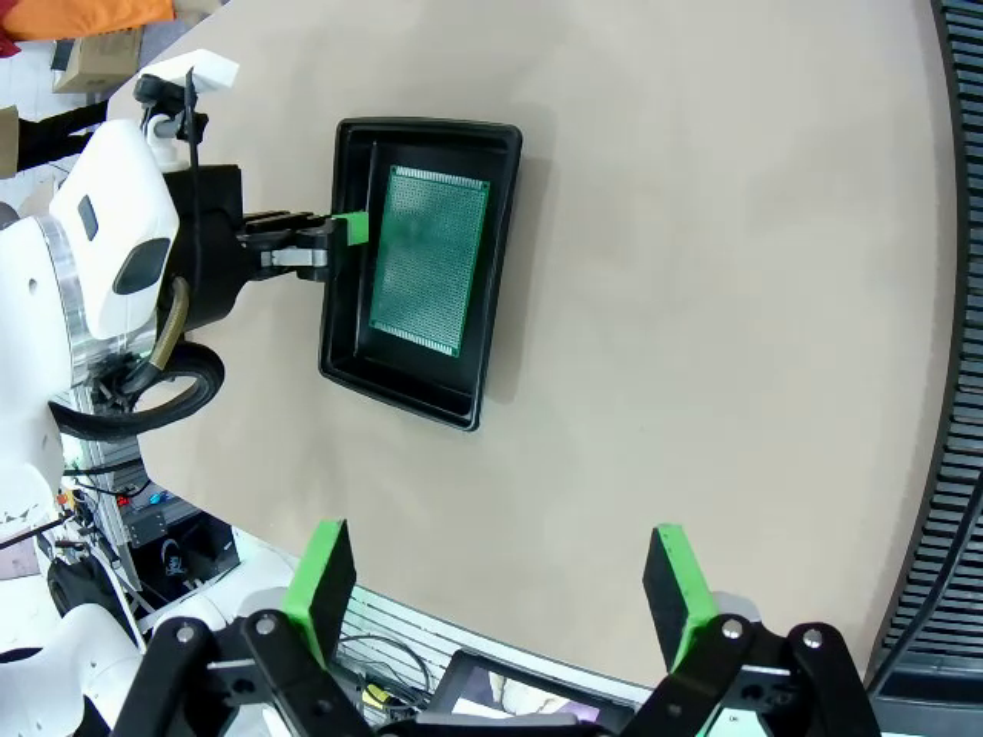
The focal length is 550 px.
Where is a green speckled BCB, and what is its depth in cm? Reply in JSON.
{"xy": [426, 258], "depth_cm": 36.1}
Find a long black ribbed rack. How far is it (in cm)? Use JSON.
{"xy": [959, 306], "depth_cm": 19.9}
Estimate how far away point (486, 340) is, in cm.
32.7
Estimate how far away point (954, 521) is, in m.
0.211
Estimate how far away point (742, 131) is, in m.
0.246
